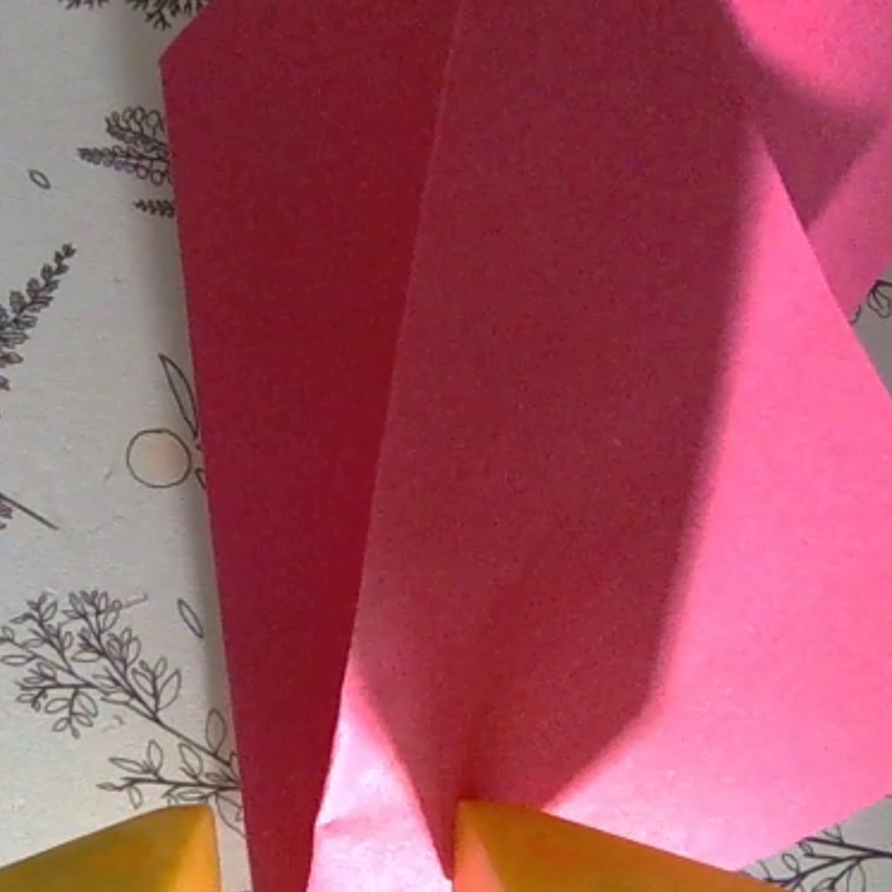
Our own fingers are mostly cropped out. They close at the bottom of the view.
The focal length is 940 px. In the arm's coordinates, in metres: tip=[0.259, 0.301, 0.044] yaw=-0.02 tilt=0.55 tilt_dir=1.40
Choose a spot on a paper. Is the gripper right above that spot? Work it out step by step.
Paper: at (536, 388)
Where the gripper would land: (332, 833)
Offset right in the image ≈ 0.019 m
Offset up in the image ≈ 0.045 m
Image right, in the arm's axes = (cos(yaw), sin(yaw)) = (cos(-0.02), sin(-0.02)) = (1.000, -0.020)
Image up, in the arm's axes = (-sin(yaw), cos(yaw)) = (0.020, 1.000)
Move = offset right · image right + offset up · image up = 0.019 · (1.000, -0.020) + 0.045 · (0.020, 1.000) = (0.020, 0.045) m
Target = tip + move = (0.259, 0.301) + (0.020, 0.045) = (0.279, 0.346) m
Length of the move = √(0.020² + 0.045²) = 0.049 m
Lined up (within 0.02 m)? 0.049 ≥ 0.02, so no
